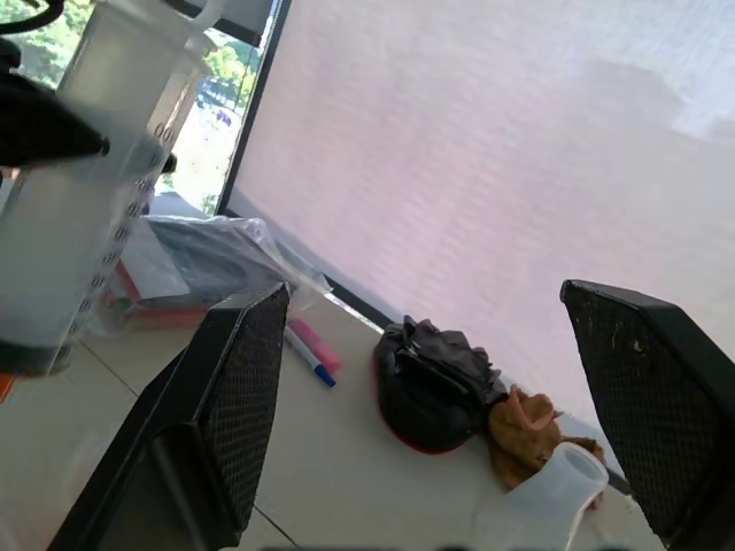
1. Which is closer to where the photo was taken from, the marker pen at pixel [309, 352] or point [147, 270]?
The closer one is point [147, 270].
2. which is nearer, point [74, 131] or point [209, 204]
Point [74, 131], by the look of it.
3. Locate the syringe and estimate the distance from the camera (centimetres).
[79, 195], 19.4 cm
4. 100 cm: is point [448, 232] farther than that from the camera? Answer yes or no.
no
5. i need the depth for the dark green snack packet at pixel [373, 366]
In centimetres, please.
I don't see any dark green snack packet in this image.
